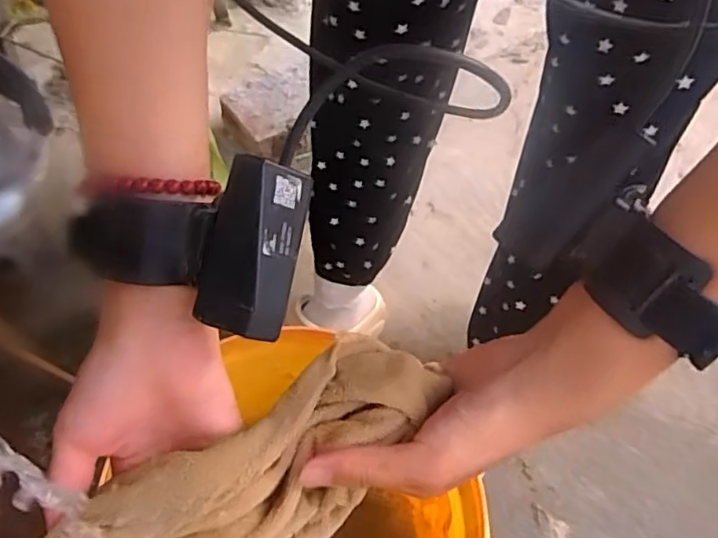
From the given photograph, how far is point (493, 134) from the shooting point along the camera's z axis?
1150 millimetres

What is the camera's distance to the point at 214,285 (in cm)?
24.3

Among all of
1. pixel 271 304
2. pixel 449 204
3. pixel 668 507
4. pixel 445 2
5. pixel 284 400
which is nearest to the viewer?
pixel 271 304

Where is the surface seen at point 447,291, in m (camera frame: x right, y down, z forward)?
(0.134, 0.037, 0.956)

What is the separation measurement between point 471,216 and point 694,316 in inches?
33.10

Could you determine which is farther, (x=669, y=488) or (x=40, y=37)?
(x=40, y=37)

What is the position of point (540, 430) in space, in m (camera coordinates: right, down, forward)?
(0.076, 0.069, 0.260)

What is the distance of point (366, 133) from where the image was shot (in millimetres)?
637

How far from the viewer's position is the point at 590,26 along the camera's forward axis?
0.47 meters

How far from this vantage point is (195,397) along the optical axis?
10.26 inches

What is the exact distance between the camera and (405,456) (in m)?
0.26

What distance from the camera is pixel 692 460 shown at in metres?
0.82

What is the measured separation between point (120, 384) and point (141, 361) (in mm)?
14

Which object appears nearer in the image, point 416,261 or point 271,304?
point 271,304

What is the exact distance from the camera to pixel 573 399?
0.25 m

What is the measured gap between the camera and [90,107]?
0.25 metres

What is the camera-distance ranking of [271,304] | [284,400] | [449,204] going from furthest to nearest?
[449,204] → [284,400] → [271,304]

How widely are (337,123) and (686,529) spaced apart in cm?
63.4

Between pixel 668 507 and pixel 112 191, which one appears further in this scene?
pixel 668 507

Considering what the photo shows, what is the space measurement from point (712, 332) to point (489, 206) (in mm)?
855

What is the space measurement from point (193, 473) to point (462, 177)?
3.018ft

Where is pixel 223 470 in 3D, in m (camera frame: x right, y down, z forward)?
(-0.058, 0.086, 0.252)

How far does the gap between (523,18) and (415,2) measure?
0.91 meters
